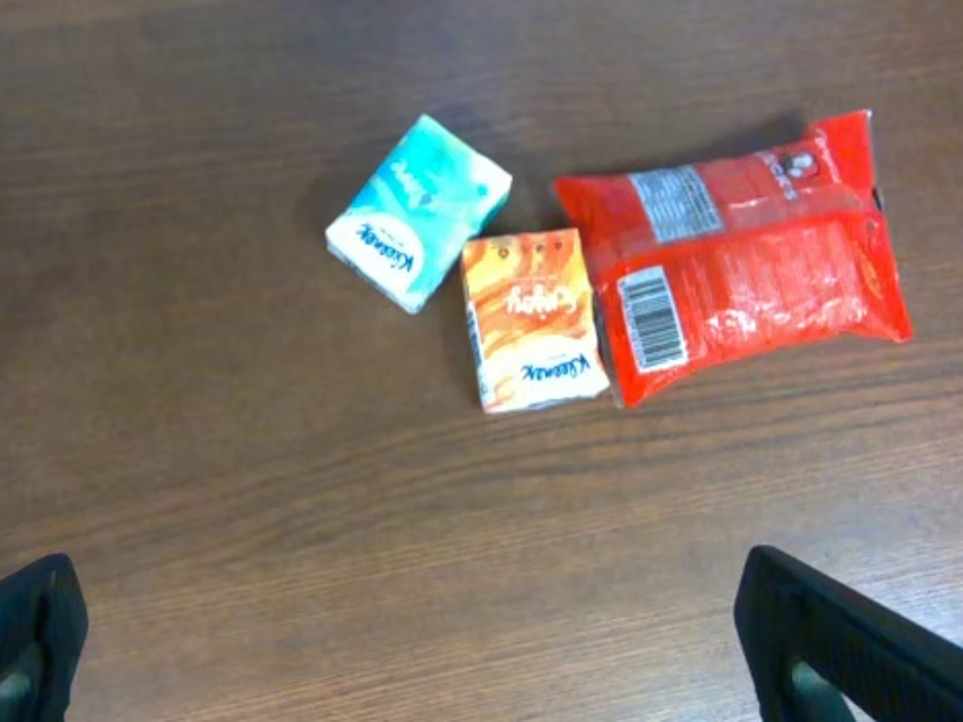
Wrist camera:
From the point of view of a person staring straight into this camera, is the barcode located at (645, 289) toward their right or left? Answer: left
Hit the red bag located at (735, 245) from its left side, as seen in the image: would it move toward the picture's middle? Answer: no
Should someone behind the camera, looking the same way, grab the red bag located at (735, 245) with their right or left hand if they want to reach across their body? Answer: left
